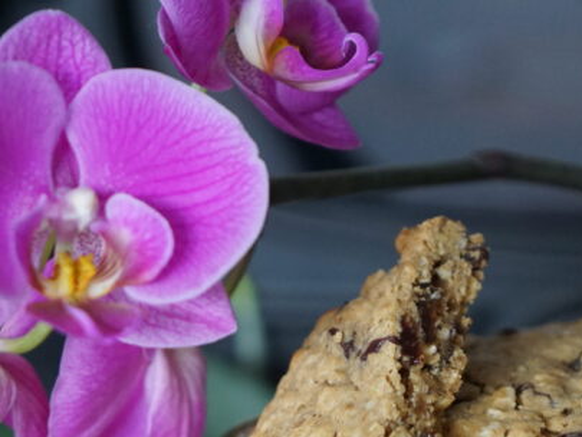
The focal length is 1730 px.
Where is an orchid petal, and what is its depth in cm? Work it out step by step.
Location: (174, 171)
Edge pixels: (102, 76), (237, 260)
Size in pixels = √((237 − 102)² + (260 − 76)²) = 228 px
True size ≈ 4.6 cm
Distance from the camera = focal length × true size ÷ size in pixels = 1730 × 4.6 ÷ 228 = 34.9 cm
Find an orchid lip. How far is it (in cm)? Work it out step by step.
Location: (76, 250)
Edge pixels: (74, 189), (78, 304)
Size in pixels = √((78 − 74)² + (304 − 189)²) = 115 px
True size ≈ 2.3 cm
Distance from the camera = focal length × true size ÷ size in pixels = 1730 × 2.3 ÷ 115 = 34.6 cm
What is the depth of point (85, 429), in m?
0.385
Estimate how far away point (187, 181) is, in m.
0.351
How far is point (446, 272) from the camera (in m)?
0.374
